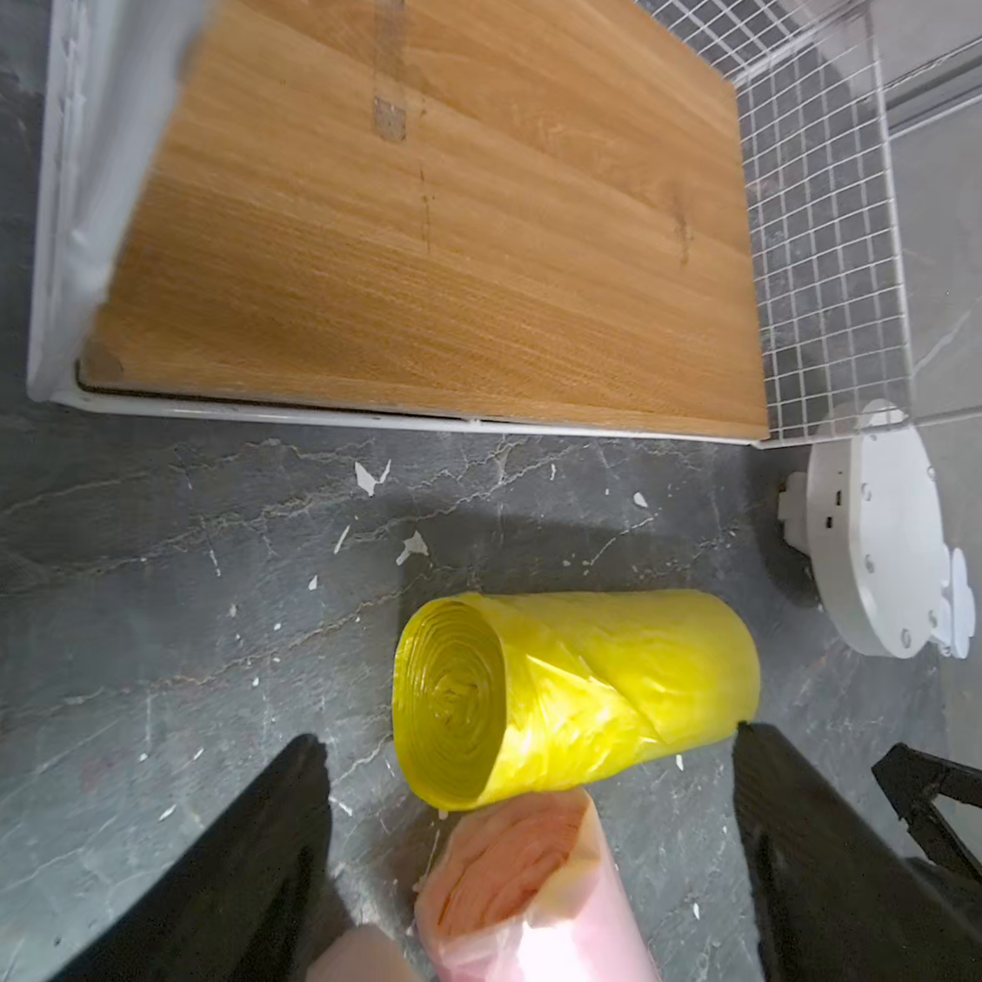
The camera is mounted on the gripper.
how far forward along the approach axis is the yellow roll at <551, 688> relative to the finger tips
3.8 centimeters
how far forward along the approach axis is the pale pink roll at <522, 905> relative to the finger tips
1.9 centimeters
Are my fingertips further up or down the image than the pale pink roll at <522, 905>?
up
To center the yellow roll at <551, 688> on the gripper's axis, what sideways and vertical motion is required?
right by 0.4 centimeters / down by 2.5 centimeters
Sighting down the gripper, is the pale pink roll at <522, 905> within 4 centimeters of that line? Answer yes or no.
no
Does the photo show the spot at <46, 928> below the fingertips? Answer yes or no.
yes
